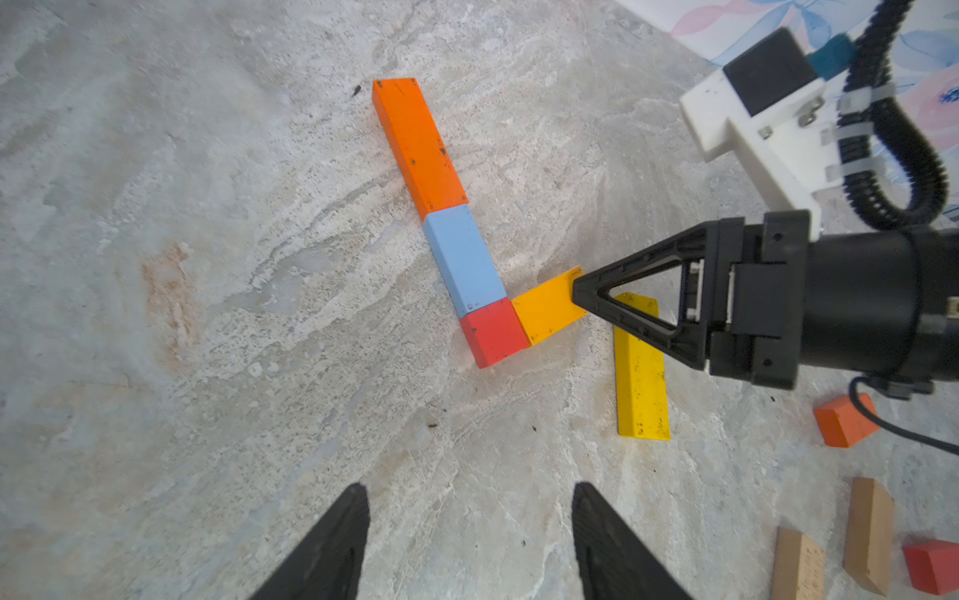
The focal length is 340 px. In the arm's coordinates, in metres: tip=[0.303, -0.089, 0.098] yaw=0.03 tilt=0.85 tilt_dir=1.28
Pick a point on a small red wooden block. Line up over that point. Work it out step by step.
Small red wooden block: pixel (493, 330)
Going straight down, the gripper lands at: (415, 465)
Gap right in the picture ≈ 0.038 m
Gap up in the picture ≈ 0.066 m
Picture right, in the arm's axes = (cos(yaw), sin(yaw)) = (cos(0.03), sin(0.03)) = (1.000, 0.030)
Picture up, in the arm's axes = (-sin(yaw), cos(yaw)) = (-0.030, 1.000)
Move = gap right × picture right + gap up × picture up = 0.038 × (1.000, 0.030) + 0.066 × (-0.030, 1.000) = (0.036, 0.067) m
New position = tip + move = (0.303, -0.089) + (0.036, 0.067) = (0.339, -0.022) m
Distance to move = √(0.036² + 0.067²) = 0.076 m
Lined up to begin with (within 0.02 m)? 0.076 ≥ 0.02, so no
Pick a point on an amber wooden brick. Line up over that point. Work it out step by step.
Amber wooden brick: pixel (546, 306)
Going straight down, the gripper lands at: (415, 465)
Gap right in the picture ≈ 0.074 m
Gap up in the picture ≈ 0.083 m
Picture right, in the arm's axes = (cos(yaw), sin(yaw)) = (cos(0.03), sin(0.03)) = (1.000, 0.030)
Picture up, in the arm's axes = (-sin(yaw), cos(yaw)) = (-0.030, 1.000)
Move = gap right × picture right + gap up × picture up = 0.074 × (1.000, 0.030) + 0.083 × (-0.030, 1.000) = (0.072, 0.085) m
New position = tip + move = (0.303, -0.089) + (0.072, 0.085) = (0.375, -0.004) m
Distance to move = √(0.072² + 0.085²) = 0.111 m
Lined up to begin with (within 0.02 m)? 0.111 ≥ 0.02, so no
